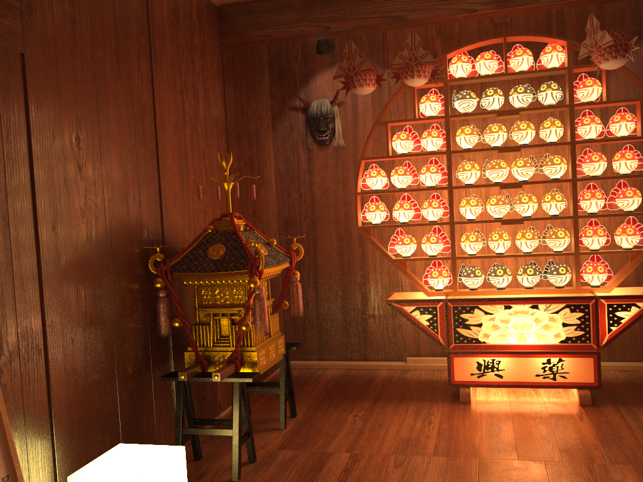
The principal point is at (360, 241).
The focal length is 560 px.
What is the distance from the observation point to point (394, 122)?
352 cm

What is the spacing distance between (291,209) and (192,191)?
1309 mm

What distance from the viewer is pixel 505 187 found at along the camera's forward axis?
3.39m

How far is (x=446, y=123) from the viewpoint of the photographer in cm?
344

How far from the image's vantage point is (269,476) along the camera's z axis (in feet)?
8.22

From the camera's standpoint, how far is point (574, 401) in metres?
3.25

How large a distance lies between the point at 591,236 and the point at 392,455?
5.69 feet

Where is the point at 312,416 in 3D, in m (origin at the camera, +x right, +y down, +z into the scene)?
(-0.28, 1.02, 3.23)

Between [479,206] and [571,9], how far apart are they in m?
1.61

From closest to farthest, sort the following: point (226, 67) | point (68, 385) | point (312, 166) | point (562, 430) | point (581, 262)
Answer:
point (68, 385) → point (562, 430) → point (226, 67) → point (581, 262) → point (312, 166)

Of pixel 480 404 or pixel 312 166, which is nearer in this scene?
pixel 480 404

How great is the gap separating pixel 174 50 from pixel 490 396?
2712 millimetres

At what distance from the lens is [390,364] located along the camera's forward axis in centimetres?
412

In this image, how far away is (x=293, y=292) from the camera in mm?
3024

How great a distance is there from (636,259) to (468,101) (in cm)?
137

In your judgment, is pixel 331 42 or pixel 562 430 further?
pixel 331 42

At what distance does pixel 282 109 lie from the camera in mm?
4323

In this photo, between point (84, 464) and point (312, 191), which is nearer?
point (84, 464)

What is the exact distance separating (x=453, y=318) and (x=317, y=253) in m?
1.36

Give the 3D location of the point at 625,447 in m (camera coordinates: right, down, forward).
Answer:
(1.24, 0.97, 2.60)

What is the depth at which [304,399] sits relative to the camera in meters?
3.55

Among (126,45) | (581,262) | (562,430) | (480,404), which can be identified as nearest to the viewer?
(126,45)

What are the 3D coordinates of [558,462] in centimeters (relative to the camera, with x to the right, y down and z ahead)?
(89, 99, 248)
